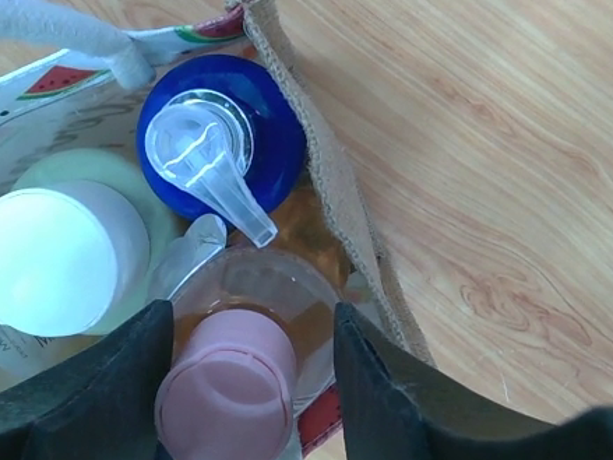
Q: Sideways distance, fingertips to the pink-capped bottle, in millimetres?
A: Left 4 millimetres.
